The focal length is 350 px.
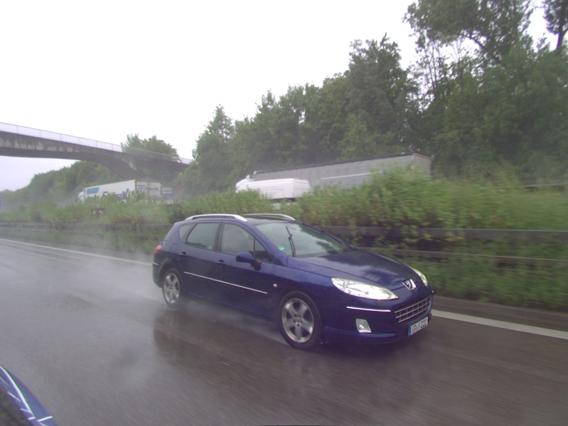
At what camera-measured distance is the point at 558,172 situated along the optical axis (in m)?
24.2

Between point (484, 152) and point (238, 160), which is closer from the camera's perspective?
point (484, 152)

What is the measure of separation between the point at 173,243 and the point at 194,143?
2234 inches

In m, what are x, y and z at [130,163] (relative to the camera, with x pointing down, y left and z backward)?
(-7.45, 23.99, -56.26)

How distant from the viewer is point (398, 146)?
37.6m

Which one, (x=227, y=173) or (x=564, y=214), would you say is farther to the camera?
(x=227, y=173)

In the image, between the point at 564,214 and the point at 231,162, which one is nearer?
the point at 564,214

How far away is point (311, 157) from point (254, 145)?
754 centimetres

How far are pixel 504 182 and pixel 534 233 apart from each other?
3.17 ft

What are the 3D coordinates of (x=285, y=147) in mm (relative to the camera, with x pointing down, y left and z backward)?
(-7381, -239, -41179)

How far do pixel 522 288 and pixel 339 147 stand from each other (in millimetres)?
34436

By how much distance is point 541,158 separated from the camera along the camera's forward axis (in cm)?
2526

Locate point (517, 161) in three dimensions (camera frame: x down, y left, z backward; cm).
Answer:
(-387, -1814, -2683)

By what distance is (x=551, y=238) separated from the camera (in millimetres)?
5364

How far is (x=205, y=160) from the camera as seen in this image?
53.2 metres

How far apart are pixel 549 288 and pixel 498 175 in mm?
2745

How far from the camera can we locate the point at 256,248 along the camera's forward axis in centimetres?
637

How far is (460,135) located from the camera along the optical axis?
2910 cm

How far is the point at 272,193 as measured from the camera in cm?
2180

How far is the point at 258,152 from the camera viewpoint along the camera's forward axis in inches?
1763

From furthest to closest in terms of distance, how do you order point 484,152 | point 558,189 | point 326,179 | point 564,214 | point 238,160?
point 238,160 > point 484,152 > point 326,179 > point 558,189 > point 564,214

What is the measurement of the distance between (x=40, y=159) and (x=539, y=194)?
187ft

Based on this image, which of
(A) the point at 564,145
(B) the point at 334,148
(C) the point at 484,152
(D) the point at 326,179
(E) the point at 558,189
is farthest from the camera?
(B) the point at 334,148
